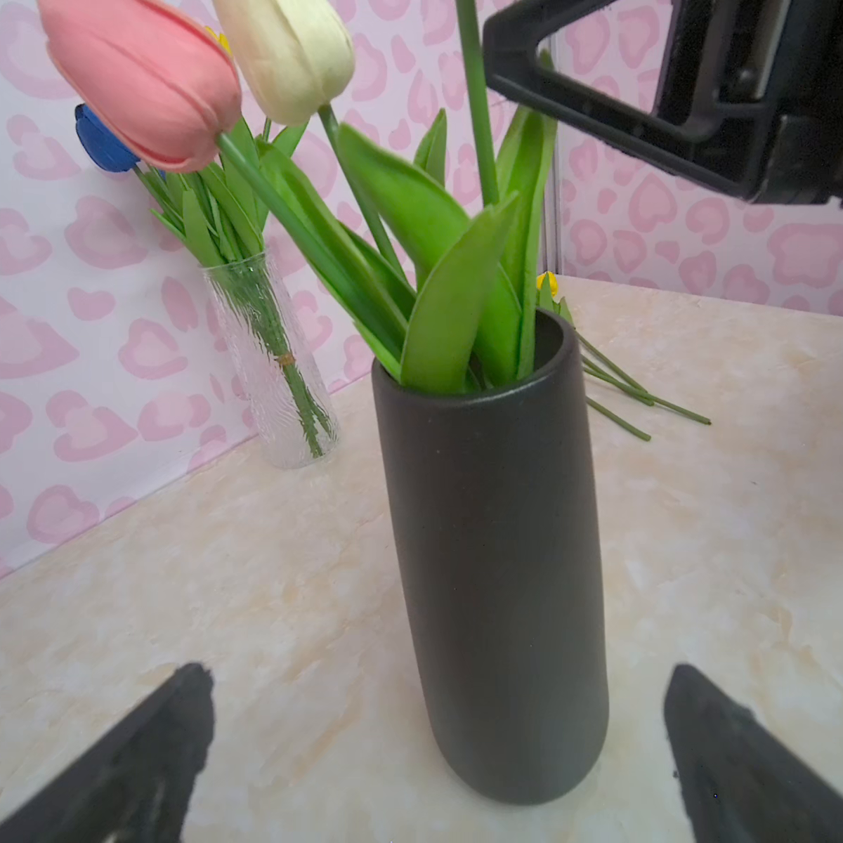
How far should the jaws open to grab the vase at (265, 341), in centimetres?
roughly 7.2cm
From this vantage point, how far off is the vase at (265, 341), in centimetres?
roughly 44.9cm
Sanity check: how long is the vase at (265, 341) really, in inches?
roughly 7.6in
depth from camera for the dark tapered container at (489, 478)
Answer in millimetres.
roughly 140mm
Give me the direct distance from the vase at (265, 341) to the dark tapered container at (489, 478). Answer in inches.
roughly 14.4in
